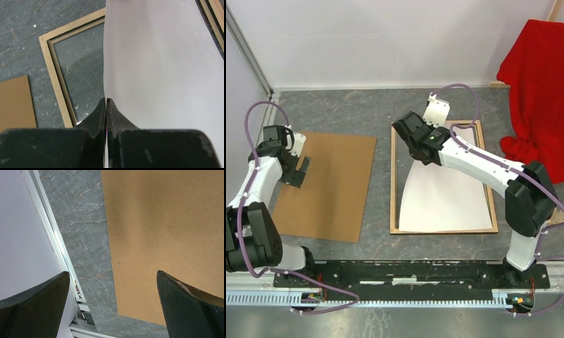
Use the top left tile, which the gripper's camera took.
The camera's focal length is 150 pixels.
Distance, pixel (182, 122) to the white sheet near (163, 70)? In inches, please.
3.9
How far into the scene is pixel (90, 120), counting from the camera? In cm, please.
8.8
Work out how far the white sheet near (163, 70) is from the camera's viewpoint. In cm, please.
27.4
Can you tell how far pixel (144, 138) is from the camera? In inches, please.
1.3
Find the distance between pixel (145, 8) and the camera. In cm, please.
28.1
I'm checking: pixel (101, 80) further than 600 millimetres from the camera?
Nope.
